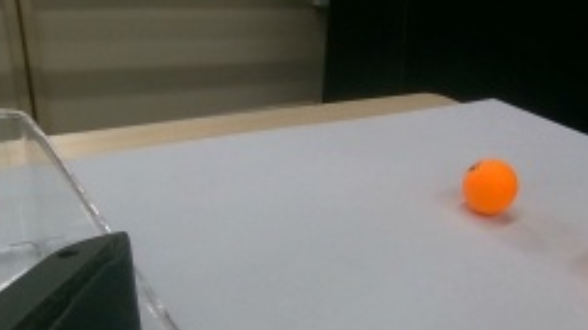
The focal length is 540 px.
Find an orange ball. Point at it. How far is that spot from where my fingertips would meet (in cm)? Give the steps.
Where the fingertips would meet: pixel (375, 254), depth ≈ 11.4 cm
Orange ball: pixel (490, 178), depth ≈ 37.9 cm
Forward = object depth - fingertip depth = 37.9 - 11.4 = 26.5 cm
Right of the fingertips ≈ 10.5 cm
Down from the fingertips ≈ -3.7 cm
Total distance = √(forward² + right² + down²) = √(26.5² + 10.5² + (-3.7)²) = 28.7 cm
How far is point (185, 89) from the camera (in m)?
1.630
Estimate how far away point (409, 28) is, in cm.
145.6
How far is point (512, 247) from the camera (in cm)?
36.3
